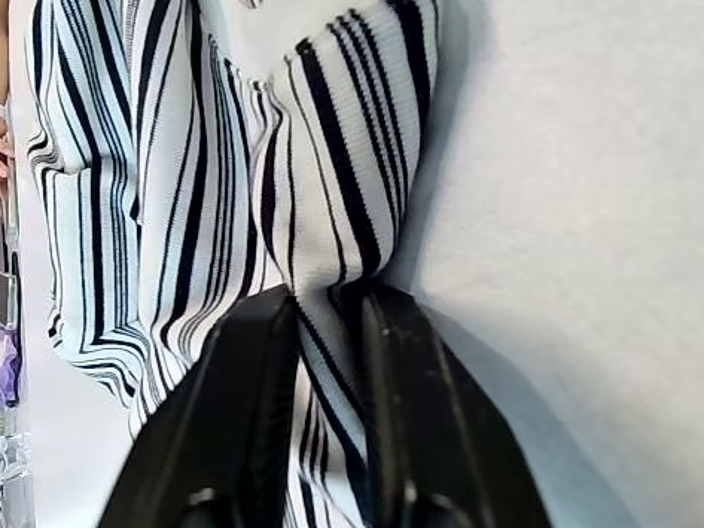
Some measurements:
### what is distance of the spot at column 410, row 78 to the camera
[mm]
79 millimetres.

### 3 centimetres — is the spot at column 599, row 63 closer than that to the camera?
No.

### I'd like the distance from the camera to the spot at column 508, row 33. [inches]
3.1 inches.

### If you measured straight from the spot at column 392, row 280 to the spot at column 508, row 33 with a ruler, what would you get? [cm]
4.8 centimetres.

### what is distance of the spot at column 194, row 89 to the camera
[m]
0.147 metres.

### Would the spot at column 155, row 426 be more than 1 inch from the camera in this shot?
Yes.

